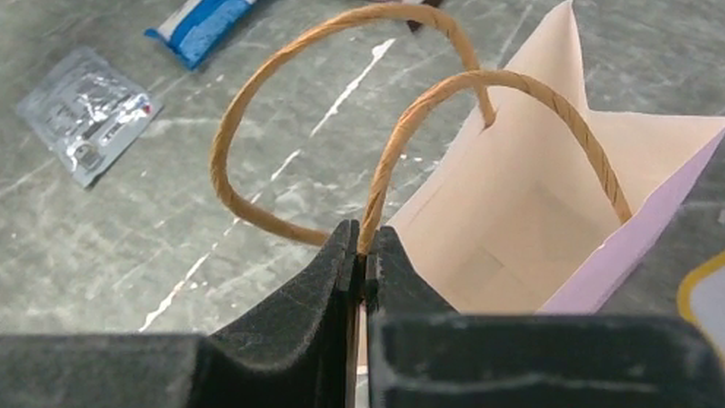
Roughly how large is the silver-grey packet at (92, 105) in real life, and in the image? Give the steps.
Real size ≈ 8.7 cm
Opposite edges: (49, 149), (123, 76)
Size in the image = √((123 − 49)² + (149 − 76)²) = 104 px
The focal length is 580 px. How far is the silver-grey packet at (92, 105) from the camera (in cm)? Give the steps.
Distance from the camera = focal length × real size ÷ size in the image = 580 × 8.7 ÷ 104 = 48.5 cm
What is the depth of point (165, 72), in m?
0.486
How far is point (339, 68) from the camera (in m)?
0.448
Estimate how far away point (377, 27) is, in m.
0.454
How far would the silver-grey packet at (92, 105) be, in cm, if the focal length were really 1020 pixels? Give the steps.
Distance from the camera = focal length × real size ÷ size in the image = 1020 × 8.7 ÷ 104 = 85.3 cm
